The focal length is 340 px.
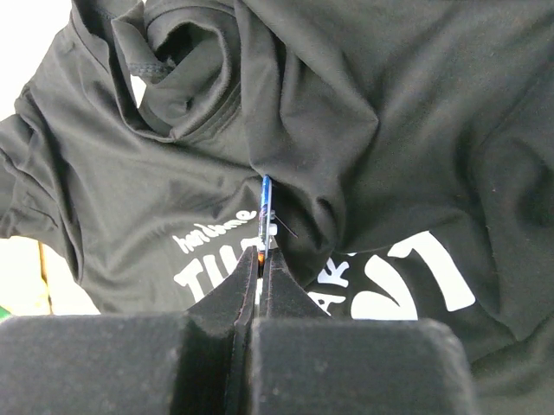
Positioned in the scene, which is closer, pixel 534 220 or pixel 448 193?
pixel 534 220

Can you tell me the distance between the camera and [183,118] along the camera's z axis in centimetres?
19.6

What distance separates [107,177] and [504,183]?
0.269m

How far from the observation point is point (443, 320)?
0.480ft

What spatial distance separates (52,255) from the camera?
0.377 metres

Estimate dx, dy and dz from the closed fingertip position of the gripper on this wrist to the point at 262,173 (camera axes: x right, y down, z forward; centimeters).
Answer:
(0.0, -3.4, -1.0)

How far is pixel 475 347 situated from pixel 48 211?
1.225 feet

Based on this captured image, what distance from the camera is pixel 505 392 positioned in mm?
149

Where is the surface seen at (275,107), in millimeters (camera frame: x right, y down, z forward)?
(-2, -45, 147)

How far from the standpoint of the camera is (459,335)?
142 mm

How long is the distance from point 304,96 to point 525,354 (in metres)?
0.140

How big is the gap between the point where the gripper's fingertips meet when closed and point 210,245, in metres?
0.089

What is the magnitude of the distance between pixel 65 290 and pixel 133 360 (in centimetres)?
43.2

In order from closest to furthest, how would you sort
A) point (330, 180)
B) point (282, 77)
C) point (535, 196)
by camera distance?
point (535, 196)
point (330, 180)
point (282, 77)

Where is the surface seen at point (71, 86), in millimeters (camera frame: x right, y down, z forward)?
(-159, -96, 256)

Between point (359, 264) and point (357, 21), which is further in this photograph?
point (359, 264)

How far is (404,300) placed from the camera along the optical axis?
15.9cm

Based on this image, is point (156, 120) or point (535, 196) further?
point (156, 120)

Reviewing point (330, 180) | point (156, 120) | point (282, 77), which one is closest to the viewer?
point (330, 180)

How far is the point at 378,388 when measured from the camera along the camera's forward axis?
0.097 feet

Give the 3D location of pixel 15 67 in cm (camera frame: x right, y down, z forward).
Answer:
(-23.5, -12.9, 29.9)

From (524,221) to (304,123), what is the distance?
0.274 ft

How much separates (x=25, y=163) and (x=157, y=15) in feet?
0.658

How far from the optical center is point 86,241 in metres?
0.310

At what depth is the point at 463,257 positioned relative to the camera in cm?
13.7

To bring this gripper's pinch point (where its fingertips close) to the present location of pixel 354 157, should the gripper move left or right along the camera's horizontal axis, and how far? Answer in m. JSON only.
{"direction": "right", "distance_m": 0.035}

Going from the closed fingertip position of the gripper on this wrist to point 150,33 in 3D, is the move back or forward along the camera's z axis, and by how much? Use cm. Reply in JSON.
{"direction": "forward", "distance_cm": 2.0}
